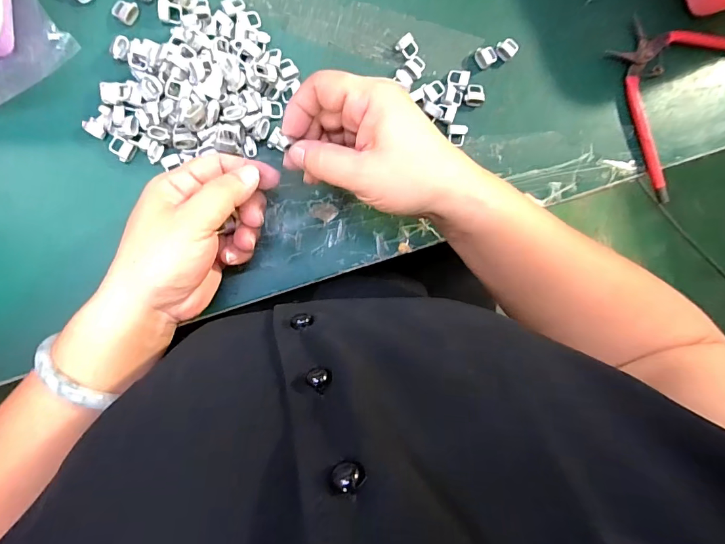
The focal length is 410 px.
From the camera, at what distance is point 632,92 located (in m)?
0.35

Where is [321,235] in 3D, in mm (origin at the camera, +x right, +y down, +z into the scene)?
(-33, -29, 314)

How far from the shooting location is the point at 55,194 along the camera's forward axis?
0.925 feet

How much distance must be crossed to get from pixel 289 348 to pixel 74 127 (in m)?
0.24

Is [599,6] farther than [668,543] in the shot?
Yes

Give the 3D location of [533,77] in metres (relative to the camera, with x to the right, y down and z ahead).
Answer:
(0.137, -0.159, 0.342)

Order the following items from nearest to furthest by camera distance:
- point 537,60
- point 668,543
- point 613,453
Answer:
point 668,543 → point 613,453 → point 537,60

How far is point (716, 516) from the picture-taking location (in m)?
0.14

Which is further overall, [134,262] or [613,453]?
[134,262]

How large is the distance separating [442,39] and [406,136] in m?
0.15

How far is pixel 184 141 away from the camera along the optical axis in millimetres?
282

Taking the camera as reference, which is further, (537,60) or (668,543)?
(537,60)

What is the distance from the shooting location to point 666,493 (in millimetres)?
151

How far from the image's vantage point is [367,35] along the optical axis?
12.56 inches

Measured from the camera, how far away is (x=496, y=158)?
33.8 centimetres

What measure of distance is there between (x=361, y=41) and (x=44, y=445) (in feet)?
1.12

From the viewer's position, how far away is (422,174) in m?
0.23

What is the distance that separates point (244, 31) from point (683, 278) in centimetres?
151.5

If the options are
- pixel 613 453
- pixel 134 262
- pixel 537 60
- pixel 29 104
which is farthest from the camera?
pixel 537 60

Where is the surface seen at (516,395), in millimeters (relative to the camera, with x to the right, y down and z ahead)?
(65, 52, 181)

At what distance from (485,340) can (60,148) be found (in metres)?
0.31

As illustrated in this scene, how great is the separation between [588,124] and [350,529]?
0.35m

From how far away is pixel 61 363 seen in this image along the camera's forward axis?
0.22 meters
